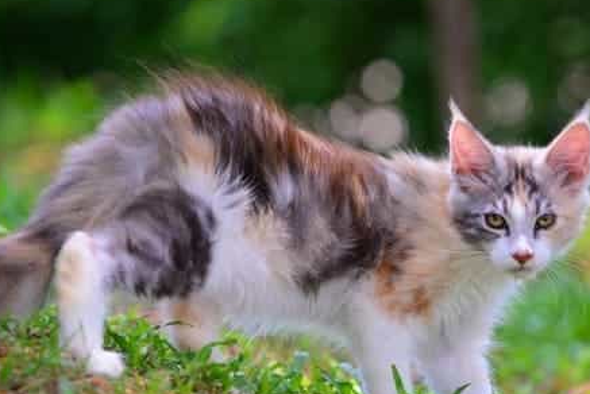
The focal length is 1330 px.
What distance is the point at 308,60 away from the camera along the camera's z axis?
10600mm

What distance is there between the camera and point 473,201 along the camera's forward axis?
448 cm

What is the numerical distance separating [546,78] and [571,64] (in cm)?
28

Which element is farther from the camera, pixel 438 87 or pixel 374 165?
pixel 438 87

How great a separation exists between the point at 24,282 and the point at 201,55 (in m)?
6.87

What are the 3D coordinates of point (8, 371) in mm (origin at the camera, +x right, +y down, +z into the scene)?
(-753, 460, 3490)

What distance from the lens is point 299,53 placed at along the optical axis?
10.6 m

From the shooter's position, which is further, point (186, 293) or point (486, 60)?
point (486, 60)

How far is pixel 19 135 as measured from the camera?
388 inches

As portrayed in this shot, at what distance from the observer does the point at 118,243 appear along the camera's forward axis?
12.4ft

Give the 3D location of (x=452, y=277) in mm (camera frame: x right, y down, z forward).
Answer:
(538, 274, 4535)

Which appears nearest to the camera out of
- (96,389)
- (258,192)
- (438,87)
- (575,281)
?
(96,389)

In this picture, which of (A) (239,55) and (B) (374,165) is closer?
(B) (374,165)

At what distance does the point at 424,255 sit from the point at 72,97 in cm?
640

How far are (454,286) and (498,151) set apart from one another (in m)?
0.50

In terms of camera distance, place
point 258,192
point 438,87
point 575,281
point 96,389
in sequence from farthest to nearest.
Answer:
point 438,87
point 575,281
point 258,192
point 96,389

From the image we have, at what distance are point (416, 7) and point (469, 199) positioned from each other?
21.6 ft

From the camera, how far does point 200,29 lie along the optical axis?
1046 centimetres

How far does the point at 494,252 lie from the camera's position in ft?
14.5

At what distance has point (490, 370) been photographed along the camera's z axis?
492cm

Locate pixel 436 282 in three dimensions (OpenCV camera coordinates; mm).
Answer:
(479, 290, 4499)

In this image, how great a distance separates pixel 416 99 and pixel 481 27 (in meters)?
0.77

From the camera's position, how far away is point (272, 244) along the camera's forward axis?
4224 millimetres
